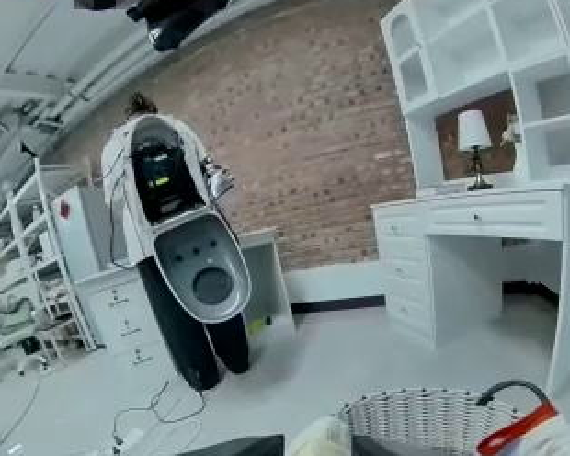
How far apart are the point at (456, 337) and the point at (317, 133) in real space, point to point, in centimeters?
165.8 centimeters

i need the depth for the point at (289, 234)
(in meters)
2.264 meters

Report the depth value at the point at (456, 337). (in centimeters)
123.2 centimeters

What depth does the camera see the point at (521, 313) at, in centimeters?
128.5 centimeters

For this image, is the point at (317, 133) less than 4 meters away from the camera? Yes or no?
yes

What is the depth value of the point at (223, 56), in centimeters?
230.8 centimeters

